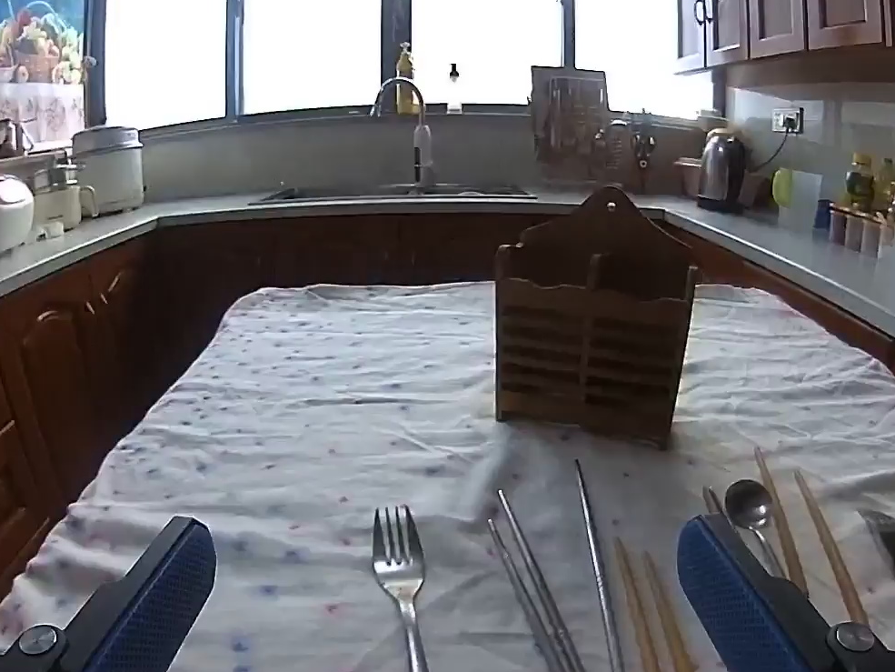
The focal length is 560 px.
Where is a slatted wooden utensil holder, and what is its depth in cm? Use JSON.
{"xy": [593, 292], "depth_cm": 38.7}
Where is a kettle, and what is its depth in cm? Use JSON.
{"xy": [724, 153], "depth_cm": 139.1}
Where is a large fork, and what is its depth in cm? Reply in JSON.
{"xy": [396, 542], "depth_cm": 30.5}
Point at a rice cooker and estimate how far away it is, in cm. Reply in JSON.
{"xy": [109, 153], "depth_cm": 150.8}
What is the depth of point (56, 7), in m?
1.47
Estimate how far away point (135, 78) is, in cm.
189.8
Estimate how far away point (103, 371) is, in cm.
117.7
